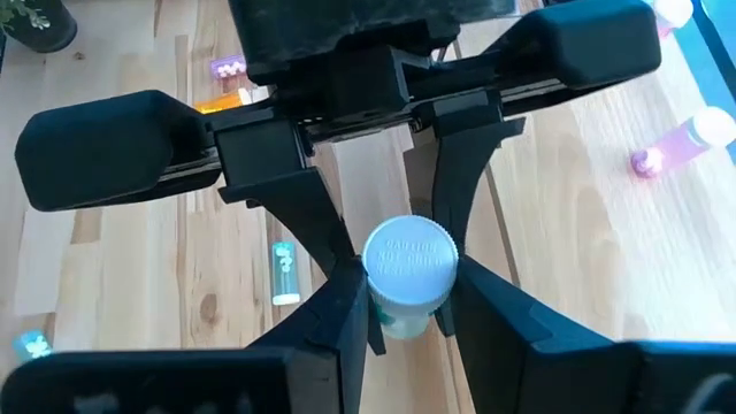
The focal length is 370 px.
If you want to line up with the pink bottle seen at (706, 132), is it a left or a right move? right
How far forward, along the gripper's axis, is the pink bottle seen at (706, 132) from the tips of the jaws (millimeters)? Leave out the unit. 140
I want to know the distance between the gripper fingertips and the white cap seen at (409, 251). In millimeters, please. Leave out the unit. 12
